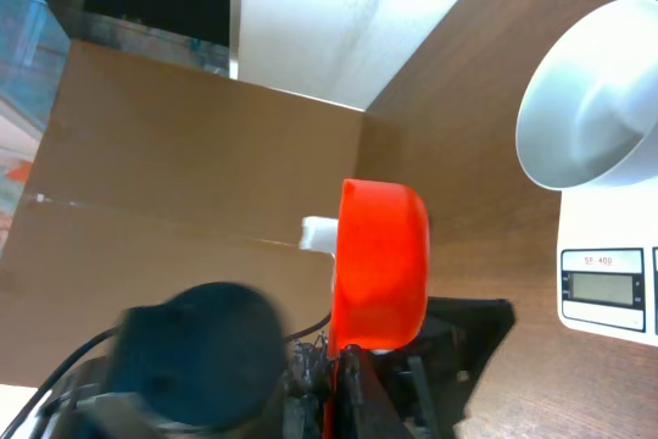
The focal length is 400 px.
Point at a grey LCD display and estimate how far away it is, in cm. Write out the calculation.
Location: (592, 287)
Endpoints: (572, 285), (633, 290)
Span in pixels = sqrt((633 - 572)^2 + (290 - 285)^2) = 61 px
Actual span ≈ 4.3 cm
Depth = focal length * actual span / span in pixels = 400 * 4.3 / 61 = 28.2 cm
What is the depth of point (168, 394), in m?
0.13
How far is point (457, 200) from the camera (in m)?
0.54
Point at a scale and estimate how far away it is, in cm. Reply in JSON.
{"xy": [645, 231], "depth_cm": 26.0}
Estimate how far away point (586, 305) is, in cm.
29.9
